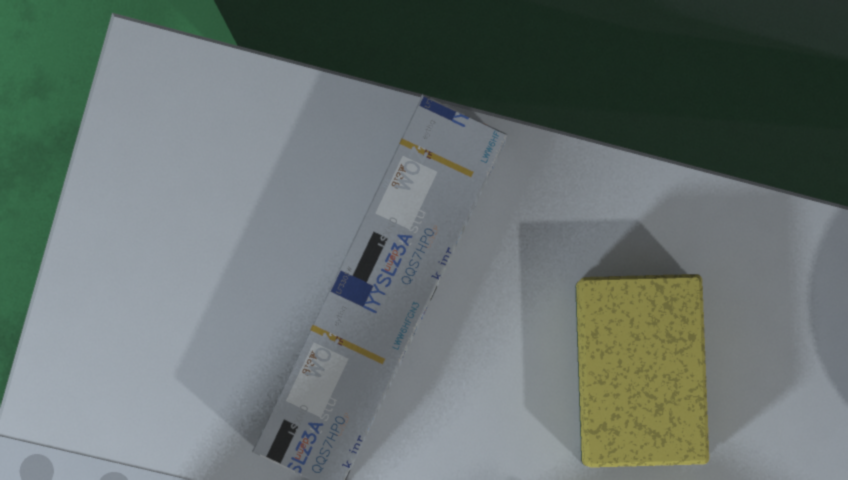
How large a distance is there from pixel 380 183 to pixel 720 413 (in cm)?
20.7

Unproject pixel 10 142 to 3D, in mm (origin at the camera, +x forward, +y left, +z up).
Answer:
(1892, 380, 90)

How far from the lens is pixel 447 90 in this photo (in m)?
1.551

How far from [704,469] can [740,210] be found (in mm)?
132

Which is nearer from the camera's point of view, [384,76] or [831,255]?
[831,255]

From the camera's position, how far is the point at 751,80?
1216mm

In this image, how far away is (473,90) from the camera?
1519 mm

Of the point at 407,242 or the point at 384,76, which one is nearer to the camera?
the point at 407,242

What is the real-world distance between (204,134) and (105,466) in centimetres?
17.4

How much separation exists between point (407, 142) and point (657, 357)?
0.161 meters

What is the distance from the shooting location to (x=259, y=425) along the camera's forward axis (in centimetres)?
103.2

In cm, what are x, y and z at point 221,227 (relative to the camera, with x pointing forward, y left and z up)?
(104.1, 10.2, 0.6)

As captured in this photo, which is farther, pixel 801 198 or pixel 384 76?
pixel 384 76

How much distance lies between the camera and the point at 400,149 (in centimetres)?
100.4

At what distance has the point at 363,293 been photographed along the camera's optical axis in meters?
0.998

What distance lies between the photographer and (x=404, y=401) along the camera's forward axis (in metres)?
1.033

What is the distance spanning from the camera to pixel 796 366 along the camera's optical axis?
1034mm
